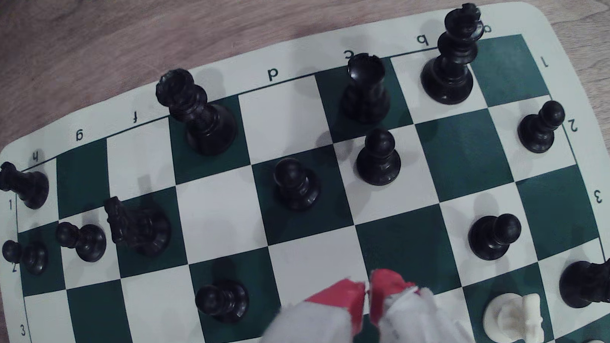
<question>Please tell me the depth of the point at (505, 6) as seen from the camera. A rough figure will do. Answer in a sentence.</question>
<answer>The point at (505, 6) appears at a camera distance of 9 inches.</answer>
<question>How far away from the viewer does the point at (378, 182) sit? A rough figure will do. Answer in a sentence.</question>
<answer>Looking through the camera, the point at (378, 182) is about 8 inches away.</answer>
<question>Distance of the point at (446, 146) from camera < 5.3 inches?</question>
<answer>no</answer>
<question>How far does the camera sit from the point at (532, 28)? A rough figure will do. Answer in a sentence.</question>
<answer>Judging by eye, the point at (532, 28) is 8 inches from the camera.</answer>
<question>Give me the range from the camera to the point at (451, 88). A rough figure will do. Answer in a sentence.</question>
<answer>The point at (451, 88) lies at roughly 8 inches from the camera.</answer>
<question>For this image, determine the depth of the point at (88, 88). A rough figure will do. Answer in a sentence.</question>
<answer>The camera sees the point at (88, 88) at a depth of 9 inches.</answer>
